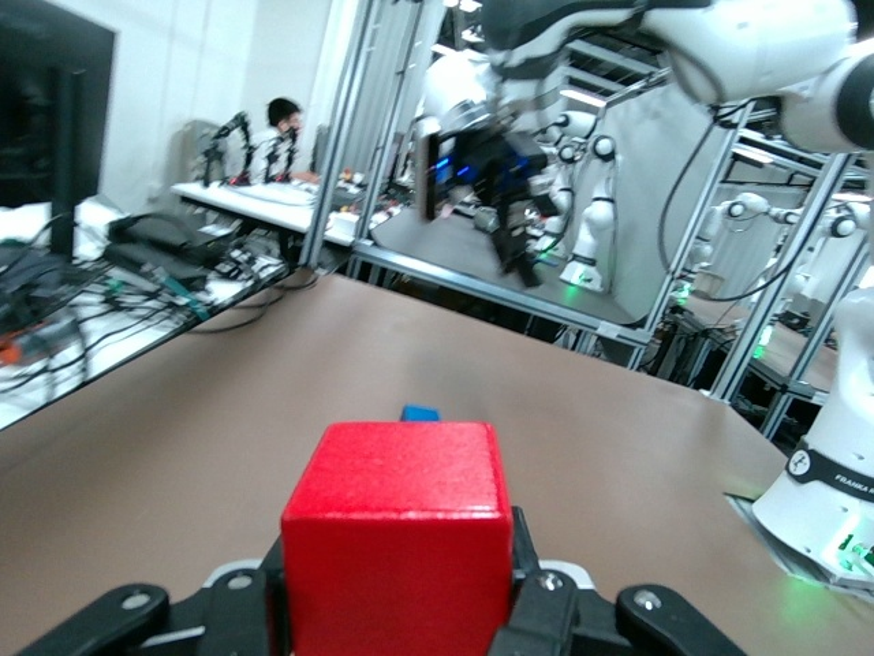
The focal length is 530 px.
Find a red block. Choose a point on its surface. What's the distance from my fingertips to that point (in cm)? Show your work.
Where the fingertips would meet: pixel (408, 534), depth ≈ 16.4 cm
Red block: pixel (399, 518), depth ≈ 11.2 cm
Forward = object depth − fingertip depth = 11.2 − 16.4 = -5.2 cm
Right of the fingertips ≈ 0.1 cm
Down from the fingertips ≈ -2.3 cm
Straight-line distance = √(forward² + right² + down²) = √((-5.2)² + 0.1² + (-2.3)²) = 5.7 cm
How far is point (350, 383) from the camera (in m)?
0.846
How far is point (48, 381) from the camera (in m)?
0.609
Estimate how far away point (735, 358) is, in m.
1.445
